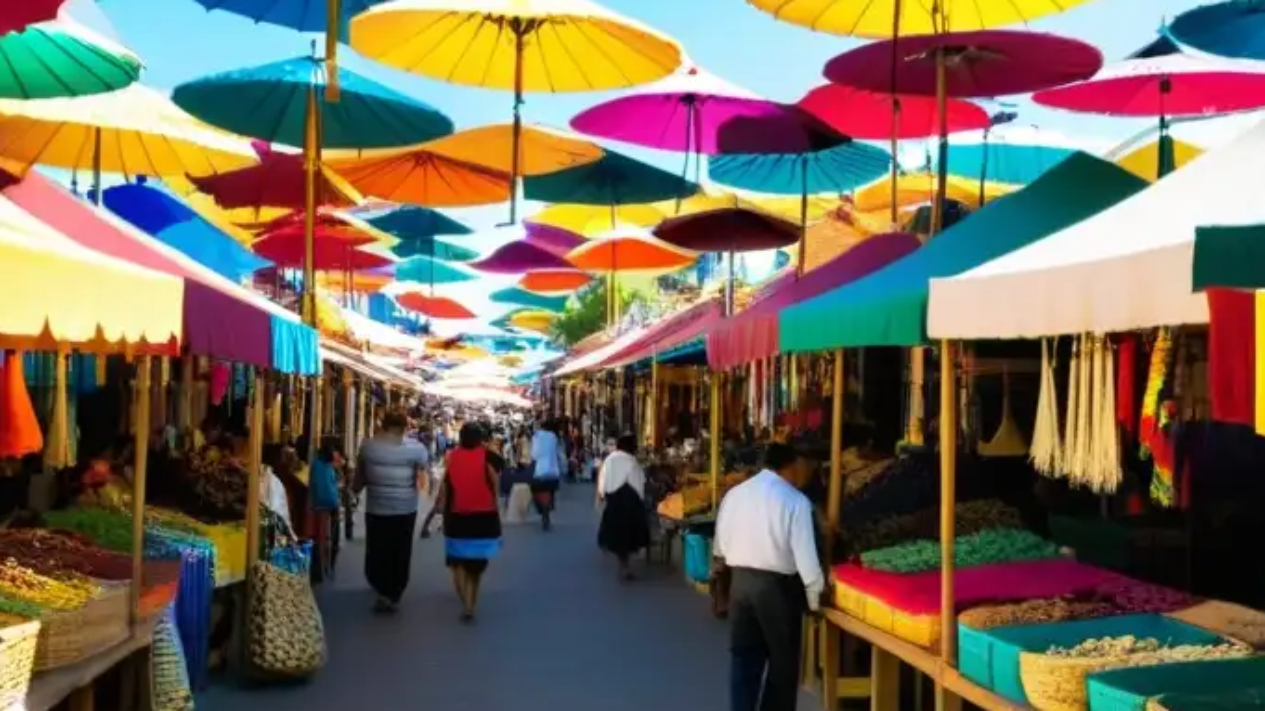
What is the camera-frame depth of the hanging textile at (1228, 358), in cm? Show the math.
Edges: (1231, 290), (1231, 424)
Actual span across the view ≈ 35.4 cm
Span in pixels = 424 − 290 = 134 px
Focal length ≈ 1370 px
Distance = focal length × actual span / span in pixels = 1370 × 35.4 / 134 = 361.9 cm
